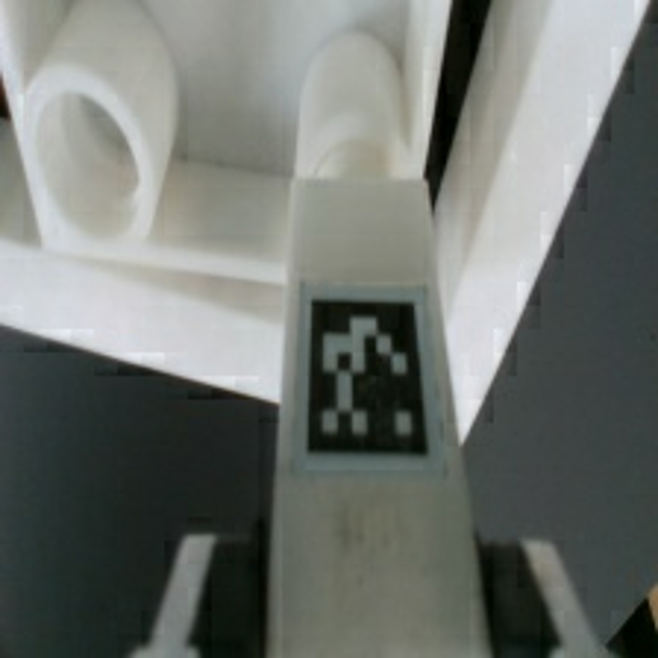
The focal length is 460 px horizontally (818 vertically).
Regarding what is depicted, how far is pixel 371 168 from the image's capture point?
0.121 m

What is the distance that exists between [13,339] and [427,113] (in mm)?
169

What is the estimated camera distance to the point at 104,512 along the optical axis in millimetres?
232

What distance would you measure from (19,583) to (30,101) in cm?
21.3

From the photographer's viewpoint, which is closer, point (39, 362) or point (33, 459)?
point (39, 362)

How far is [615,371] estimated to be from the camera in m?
0.190

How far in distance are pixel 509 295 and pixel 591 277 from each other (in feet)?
0.188

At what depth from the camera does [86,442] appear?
0.686ft

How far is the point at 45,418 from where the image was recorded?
203 mm

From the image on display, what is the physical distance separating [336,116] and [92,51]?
6.0 cm

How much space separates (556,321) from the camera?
17.9 cm

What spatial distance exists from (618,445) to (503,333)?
106mm

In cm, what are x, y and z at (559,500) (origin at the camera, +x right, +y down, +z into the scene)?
(10.9, 4.8, 22.4)

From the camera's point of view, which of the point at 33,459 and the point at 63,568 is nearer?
the point at 33,459

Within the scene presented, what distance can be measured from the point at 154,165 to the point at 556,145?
0.102 metres

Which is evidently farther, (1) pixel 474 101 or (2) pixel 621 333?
(2) pixel 621 333

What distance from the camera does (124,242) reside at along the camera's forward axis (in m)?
0.130

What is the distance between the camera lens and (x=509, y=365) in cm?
18.8

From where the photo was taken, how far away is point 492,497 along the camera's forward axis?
0.224 meters

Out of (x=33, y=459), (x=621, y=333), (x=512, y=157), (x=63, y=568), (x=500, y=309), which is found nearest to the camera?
(x=512, y=157)

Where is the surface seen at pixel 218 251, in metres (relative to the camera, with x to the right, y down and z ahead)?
(-0.033, -0.012, 0.134)

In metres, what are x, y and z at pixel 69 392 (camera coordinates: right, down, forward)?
(-0.112, 0.016, 0.196)

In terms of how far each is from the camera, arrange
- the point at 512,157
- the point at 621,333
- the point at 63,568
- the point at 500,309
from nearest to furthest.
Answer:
1. the point at 512,157
2. the point at 500,309
3. the point at 621,333
4. the point at 63,568
